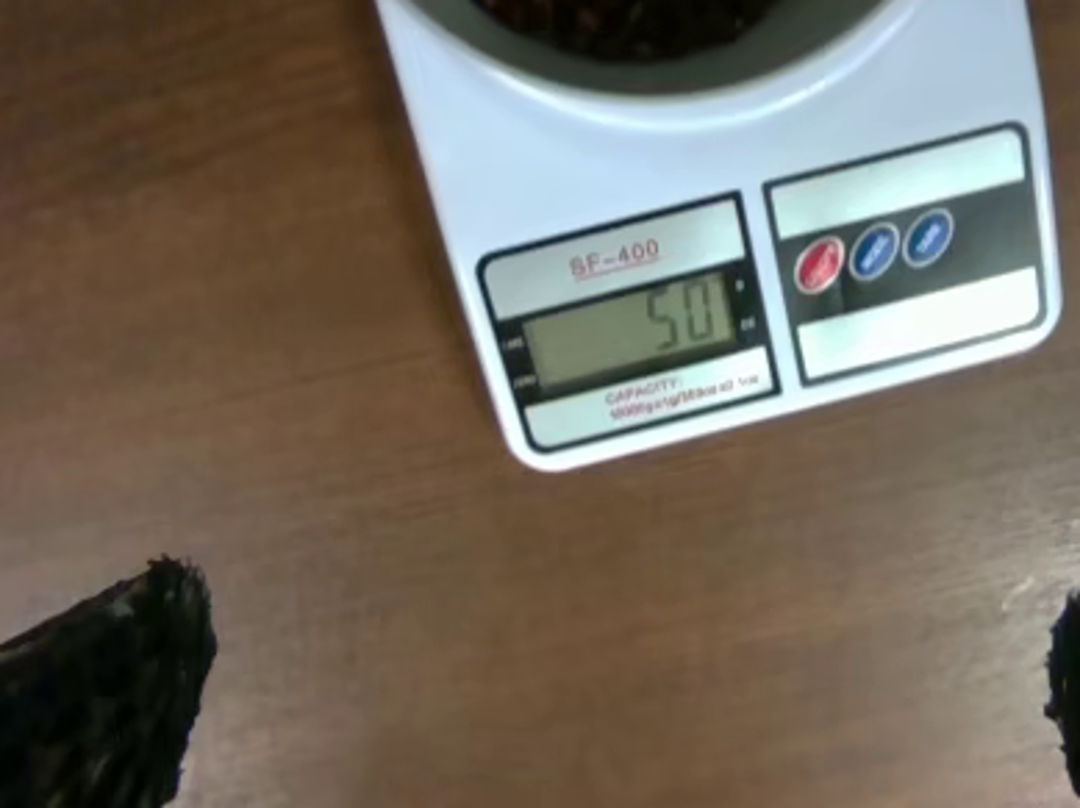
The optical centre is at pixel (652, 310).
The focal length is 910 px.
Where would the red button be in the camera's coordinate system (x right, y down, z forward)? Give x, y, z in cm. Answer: 4.4, -1.3, 23.0
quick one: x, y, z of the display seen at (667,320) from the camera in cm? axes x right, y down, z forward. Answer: 0.5, 0.3, 23.1
